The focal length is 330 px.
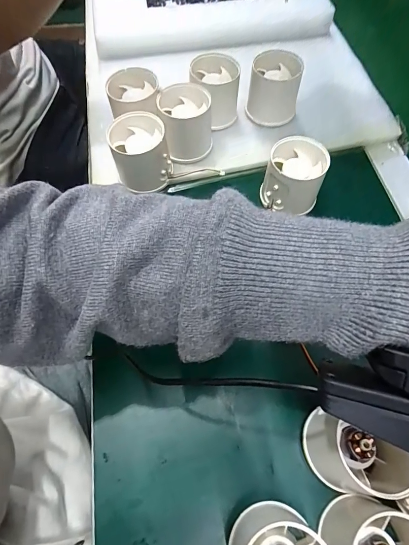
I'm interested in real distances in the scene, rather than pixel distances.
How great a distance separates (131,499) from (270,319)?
0.175 metres

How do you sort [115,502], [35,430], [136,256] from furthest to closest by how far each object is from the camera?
[35,430] → [115,502] → [136,256]

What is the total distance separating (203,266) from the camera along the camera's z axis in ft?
0.458

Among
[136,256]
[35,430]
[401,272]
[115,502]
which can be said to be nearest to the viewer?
[401,272]

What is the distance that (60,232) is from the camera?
6.23 inches

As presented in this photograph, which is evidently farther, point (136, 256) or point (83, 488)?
point (83, 488)

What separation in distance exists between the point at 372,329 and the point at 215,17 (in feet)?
1.467

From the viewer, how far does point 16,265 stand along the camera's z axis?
0.154 metres

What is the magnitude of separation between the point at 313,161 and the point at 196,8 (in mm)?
273

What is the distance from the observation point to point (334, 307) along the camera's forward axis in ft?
0.448

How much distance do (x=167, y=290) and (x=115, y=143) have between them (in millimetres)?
208

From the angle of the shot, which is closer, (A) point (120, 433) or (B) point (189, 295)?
(B) point (189, 295)

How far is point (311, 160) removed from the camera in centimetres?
29.8

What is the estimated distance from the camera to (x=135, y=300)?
15.4 centimetres

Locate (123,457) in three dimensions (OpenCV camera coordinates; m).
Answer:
(-0.058, 0.133, 0.238)

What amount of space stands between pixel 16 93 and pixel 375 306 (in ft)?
2.223

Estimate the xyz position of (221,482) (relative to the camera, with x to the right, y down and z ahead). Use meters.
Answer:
(0.012, 0.145, 0.228)

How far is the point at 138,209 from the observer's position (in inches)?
6.12

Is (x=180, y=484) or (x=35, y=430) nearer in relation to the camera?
(x=180, y=484)

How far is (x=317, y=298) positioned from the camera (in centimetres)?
13.6

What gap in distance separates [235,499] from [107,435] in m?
0.099

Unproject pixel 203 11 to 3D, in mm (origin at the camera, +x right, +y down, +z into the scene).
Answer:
(-1, -321, 408)

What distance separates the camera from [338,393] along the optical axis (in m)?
0.126
